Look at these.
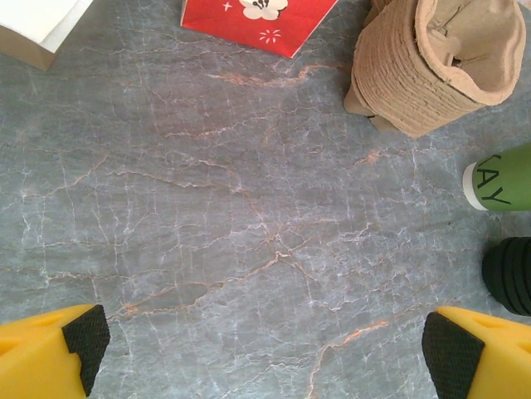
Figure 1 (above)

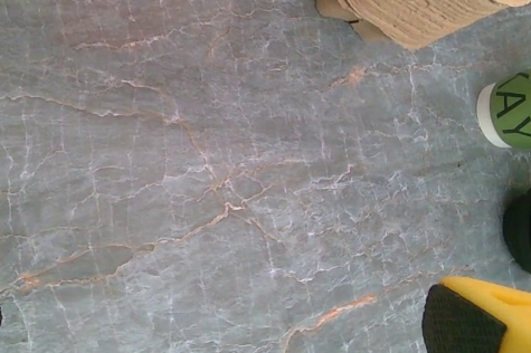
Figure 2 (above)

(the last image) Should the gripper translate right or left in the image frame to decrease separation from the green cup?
right
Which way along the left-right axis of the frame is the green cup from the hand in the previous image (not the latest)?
right
